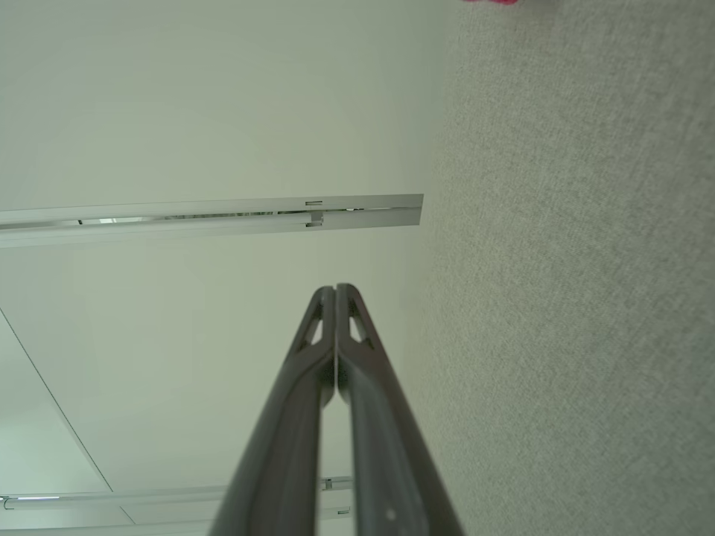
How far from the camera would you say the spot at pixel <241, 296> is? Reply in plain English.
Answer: Maybe 0.654 m.
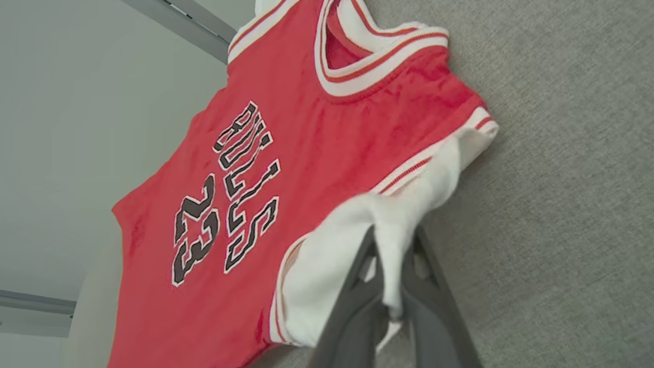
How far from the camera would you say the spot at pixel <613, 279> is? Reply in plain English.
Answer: Maybe 0.114 m.
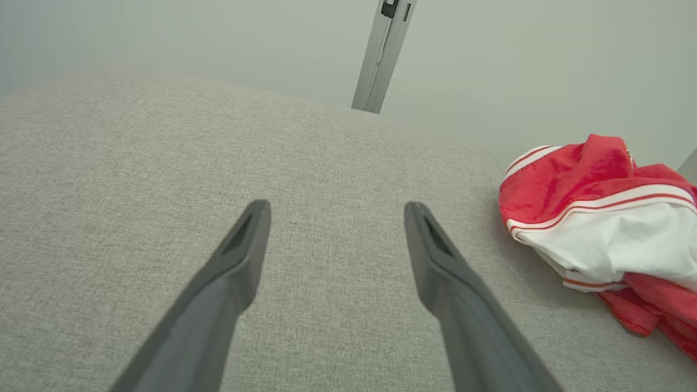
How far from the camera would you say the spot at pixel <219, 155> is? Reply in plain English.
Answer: Maybe 0.295 m.
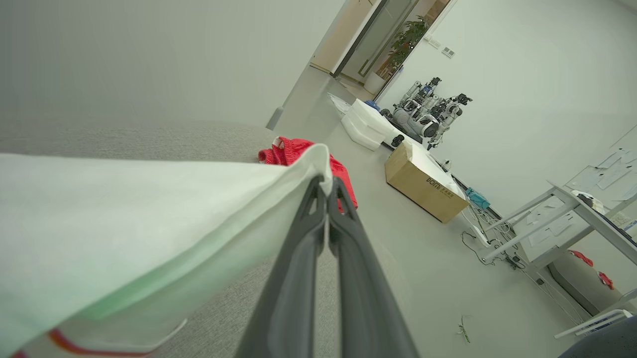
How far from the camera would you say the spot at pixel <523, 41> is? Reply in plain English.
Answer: Maybe 2.947 m.
